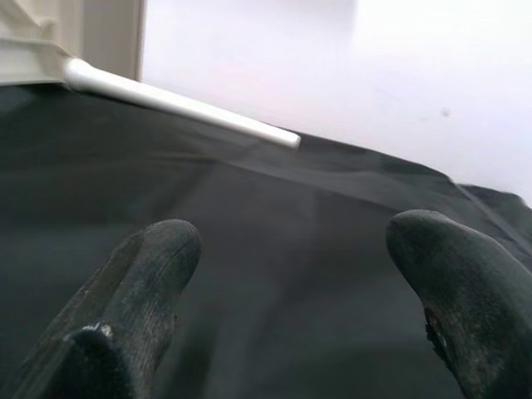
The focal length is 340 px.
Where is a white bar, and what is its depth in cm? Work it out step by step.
Position in the image: (81, 76)
Endpoints: (64, 69), (280, 144)
Apparent span = √((280 − 64)² + (144 − 69)²) = 229 px
Real span ≈ 33.8 cm
Distance = focal length × real span / apparent span = 340 × 33.8 / 229 = 50.2 cm
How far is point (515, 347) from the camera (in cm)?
5.7
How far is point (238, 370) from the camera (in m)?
0.131
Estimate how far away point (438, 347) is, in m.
0.077
